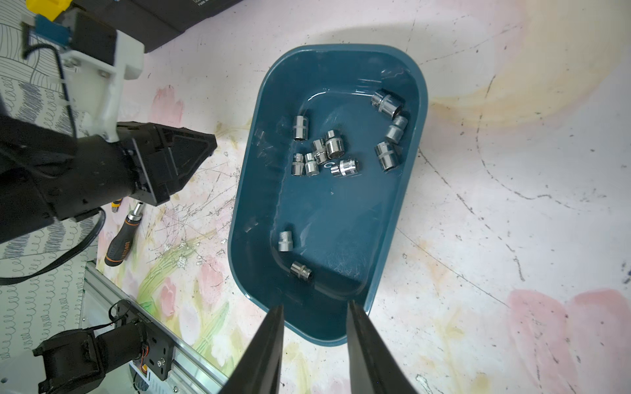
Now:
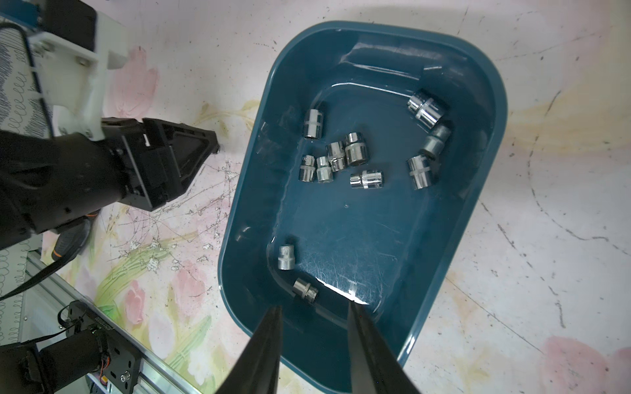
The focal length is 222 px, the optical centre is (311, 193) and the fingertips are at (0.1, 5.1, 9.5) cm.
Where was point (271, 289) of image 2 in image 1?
[274, 270]
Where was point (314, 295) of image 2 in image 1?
[307, 275]
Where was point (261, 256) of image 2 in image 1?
[265, 244]
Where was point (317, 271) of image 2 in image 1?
[311, 252]
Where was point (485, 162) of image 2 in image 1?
[416, 135]
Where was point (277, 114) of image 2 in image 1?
[271, 123]
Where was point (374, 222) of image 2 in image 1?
[353, 203]
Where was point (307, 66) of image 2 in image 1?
[290, 81]
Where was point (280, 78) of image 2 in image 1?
[268, 93]
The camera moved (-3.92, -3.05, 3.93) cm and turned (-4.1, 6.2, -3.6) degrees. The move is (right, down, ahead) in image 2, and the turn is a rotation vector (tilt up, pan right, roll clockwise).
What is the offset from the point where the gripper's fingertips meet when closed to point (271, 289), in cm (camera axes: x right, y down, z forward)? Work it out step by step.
Match in image 1: (274, 270)
Lens distortion: small
Corrected for the turn = (274, 270) rotated by (4.1, -6.2, 3.6) degrees = (246, 251)
Disparity in y = 251 - 289 = -38 px
Pixels from centre = 251 - 193 = 58 px
Depth = (focal length · move down - pixels from centre · move ahead) / disparity = (222 · (-3.05) - 58 · 3.93) / (-38) = (-677.1 - 227.94) / (-38) = -905.04 / (-38) = 23.8 cm
Right of the camera ≈ -4.4 cm
Down from the camera ≈ 9.6 cm
From the fingertips = (right, down, depth) - fingertips = (-4.4, 9.6, 23.8) - (0.1, 5.1, 9.5) = (-4.5, 4.5, 14.3) cm
Would closing now pinch that exact spot? no
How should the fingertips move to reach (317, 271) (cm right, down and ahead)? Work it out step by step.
Match in image 1: (311, 252)
Lens distortion: small
Corrected for the turn = (311, 252) rotated by (4.1, -6.2, 3.6) degrees = (284, 235)
Disparity in y = 235 - 271 = -36 px
Pixels from centre = 235 - 193 = 42 px
Depth = (focal length · move down - pixels from centre · move ahead) / disparity = (222 · (-3.05) - 42 · 3.93) / (-36) = (-677.1 - 165.06) / (-36) = -842.16 / (-36) = 23.4 cm
Right of the camera ≈ 0.6 cm
Down from the camera ≈ 7.8 cm
From the fingertips = (right, down, depth) - fingertips = (0.6, 7.8, 23.4) - (0.1, 5.1, 9.5) = (0.5, 2.7, 13.9) cm
Would closing now pinch that exact spot? no
